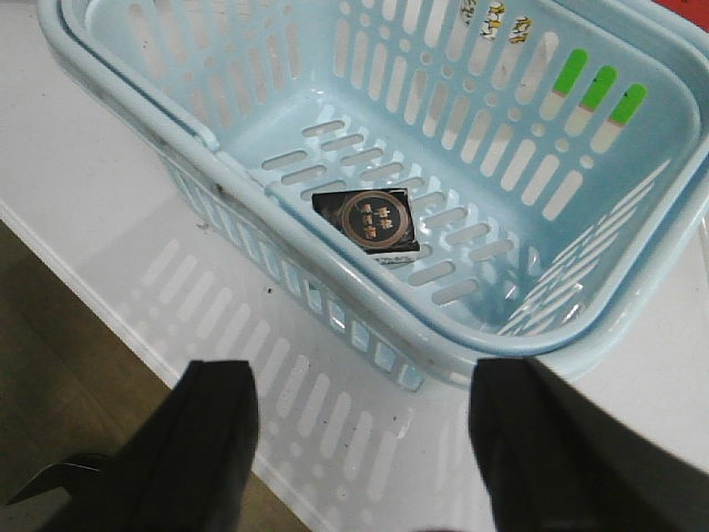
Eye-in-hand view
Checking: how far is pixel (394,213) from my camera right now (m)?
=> 0.396 m
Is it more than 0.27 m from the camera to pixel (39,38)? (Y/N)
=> Y
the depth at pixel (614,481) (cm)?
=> 7.3 cm
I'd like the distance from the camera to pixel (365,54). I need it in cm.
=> 42.9 cm
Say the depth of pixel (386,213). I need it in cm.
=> 39.6 cm
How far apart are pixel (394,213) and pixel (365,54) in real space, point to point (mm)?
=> 132 mm
